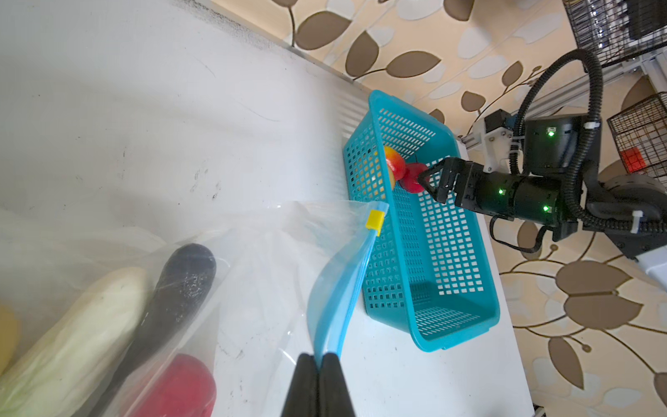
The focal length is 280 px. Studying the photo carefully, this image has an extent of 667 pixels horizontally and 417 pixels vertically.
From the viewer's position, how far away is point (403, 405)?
429 mm

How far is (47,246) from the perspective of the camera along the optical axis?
0.218 metres

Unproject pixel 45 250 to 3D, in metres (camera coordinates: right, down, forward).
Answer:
(-0.240, 0.033, 0.216)

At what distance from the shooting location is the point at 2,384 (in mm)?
164

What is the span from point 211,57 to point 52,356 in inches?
13.94

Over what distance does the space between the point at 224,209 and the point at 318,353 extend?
274mm

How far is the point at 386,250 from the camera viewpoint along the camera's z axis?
388mm

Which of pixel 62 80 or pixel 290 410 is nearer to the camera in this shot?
pixel 290 410

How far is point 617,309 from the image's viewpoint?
0.676 meters

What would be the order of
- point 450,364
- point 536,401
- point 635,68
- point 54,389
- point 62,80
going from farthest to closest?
point 536,401
point 635,68
point 450,364
point 62,80
point 54,389

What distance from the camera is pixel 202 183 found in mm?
320

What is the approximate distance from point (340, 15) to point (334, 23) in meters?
0.018

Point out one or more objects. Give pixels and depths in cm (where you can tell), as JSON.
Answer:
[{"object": "blue zipper", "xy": [345, 281]}, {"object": "yellow slider", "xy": [374, 220]}, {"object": "white oblong vegetable", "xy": [63, 351], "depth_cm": 18.0}, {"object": "dark eggplant", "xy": [179, 290]}]

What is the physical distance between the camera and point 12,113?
0.226m

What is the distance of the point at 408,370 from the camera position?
18.07 inches

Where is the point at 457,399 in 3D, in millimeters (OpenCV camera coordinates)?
(226, 329, 520)

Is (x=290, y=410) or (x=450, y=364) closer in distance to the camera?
(x=290, y=410)

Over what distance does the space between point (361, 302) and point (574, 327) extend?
2.129 feet
